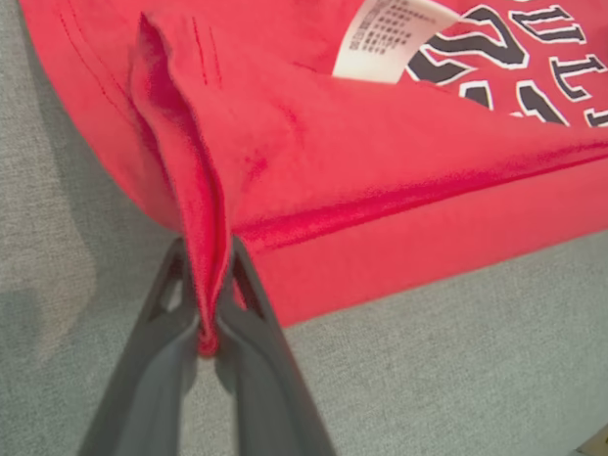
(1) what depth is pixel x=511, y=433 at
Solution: It's about 292 mm away.
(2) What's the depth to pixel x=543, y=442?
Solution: The camera is 316 mm from pixel x=543, y=442.
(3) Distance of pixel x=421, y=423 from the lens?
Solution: 247 mm or so.
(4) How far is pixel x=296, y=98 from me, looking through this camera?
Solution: Its depth is about 179 mm.
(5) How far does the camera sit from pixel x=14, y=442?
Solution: It's 141 mm away.
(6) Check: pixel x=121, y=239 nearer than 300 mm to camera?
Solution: Yes
